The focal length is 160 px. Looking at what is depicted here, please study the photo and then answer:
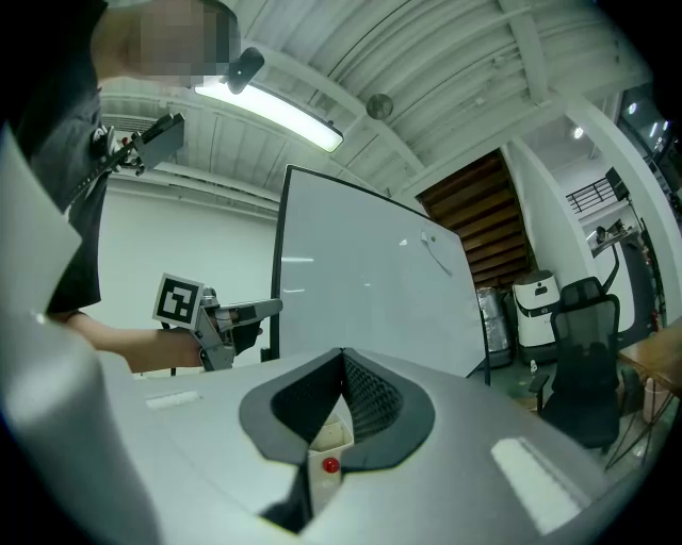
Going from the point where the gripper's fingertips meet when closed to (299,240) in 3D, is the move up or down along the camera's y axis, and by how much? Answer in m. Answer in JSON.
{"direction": "up", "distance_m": 0.135}

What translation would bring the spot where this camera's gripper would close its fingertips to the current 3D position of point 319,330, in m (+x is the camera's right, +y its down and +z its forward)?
(-0.048, 0.089, 0.258)

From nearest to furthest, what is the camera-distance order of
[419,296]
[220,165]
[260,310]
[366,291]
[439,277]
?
[260,310], [366,291], [419,296], [439,277], [220,165]

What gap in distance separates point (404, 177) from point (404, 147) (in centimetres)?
62.0

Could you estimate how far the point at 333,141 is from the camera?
1.101 meters

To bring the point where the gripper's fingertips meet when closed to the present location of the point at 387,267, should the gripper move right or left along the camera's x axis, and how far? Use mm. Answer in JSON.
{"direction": "right", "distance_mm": 163}

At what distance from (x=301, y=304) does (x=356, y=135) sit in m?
1.767

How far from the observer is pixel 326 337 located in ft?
1.200

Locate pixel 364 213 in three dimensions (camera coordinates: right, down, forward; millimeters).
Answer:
(85, -216, 587)

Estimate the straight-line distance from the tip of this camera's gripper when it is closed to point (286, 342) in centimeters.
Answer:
26.2

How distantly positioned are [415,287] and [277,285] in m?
0.490

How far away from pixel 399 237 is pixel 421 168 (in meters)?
1.477

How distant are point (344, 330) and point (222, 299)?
5.736 feet

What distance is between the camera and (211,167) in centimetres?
139.0

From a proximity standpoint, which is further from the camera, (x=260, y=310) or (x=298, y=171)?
(x=298, y=171)

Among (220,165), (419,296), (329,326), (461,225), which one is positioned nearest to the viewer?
(329,326)

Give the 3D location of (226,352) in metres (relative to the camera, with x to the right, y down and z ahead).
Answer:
(-0.166, 0.118, 0.186)

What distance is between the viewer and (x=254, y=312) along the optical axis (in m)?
0.219

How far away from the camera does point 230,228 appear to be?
1.795 metres

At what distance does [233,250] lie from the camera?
5.737 feet

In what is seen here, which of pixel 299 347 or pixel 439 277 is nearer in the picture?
pixel 299 347

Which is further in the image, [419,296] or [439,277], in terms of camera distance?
[439,277]

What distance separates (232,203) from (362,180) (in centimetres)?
168.3

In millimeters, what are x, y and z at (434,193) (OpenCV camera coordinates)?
(1248, -1054, 1897)

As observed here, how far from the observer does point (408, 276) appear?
0.591 m

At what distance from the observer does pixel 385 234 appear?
602 mm

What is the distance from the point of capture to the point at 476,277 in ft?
8.292
